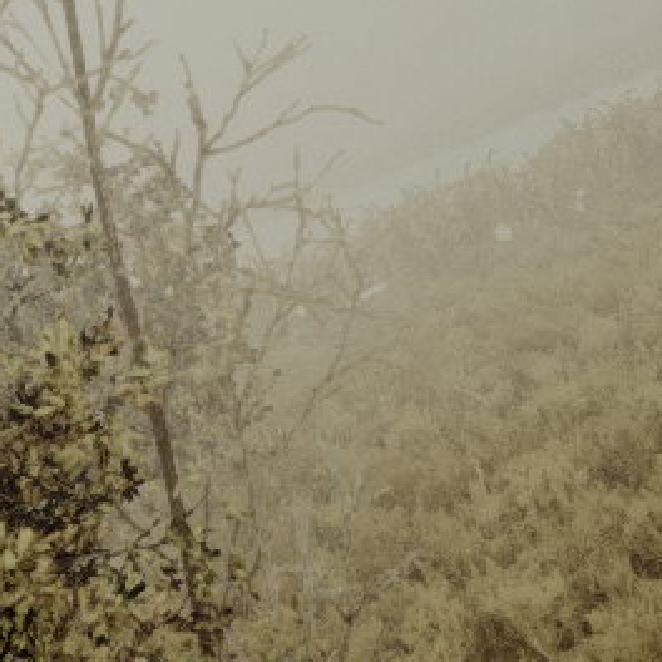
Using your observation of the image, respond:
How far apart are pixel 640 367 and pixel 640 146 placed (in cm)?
942

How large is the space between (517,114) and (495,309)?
29993mm

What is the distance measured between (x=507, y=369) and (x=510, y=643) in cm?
465

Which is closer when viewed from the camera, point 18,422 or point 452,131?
point 18,422

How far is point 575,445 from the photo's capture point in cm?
772

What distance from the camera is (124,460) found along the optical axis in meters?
3.52

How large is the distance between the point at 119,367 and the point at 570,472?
15.4ft

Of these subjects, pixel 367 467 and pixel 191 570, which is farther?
pixel 367 467

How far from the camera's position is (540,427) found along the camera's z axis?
28.9 feet

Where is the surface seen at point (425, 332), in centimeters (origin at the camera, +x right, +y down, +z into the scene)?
(145, -10, 1356)

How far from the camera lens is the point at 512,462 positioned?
8.20 metres

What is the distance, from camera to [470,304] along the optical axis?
42.4 feet

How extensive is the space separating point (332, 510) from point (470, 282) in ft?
23.5

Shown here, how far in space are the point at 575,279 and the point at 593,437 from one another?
16.3 feet

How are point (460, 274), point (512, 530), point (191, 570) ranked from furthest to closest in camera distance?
1. point (460, 274)
2. point (512, 530)
3. point (191, 570)

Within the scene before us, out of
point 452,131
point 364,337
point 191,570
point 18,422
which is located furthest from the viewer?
point 452,131

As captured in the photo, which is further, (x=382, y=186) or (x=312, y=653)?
(x=382, y=186)

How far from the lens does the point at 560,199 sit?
1632 centimetres

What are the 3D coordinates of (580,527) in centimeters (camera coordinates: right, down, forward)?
(184, 141, 669)

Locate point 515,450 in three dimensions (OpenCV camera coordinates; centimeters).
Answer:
(182, 113, 884)
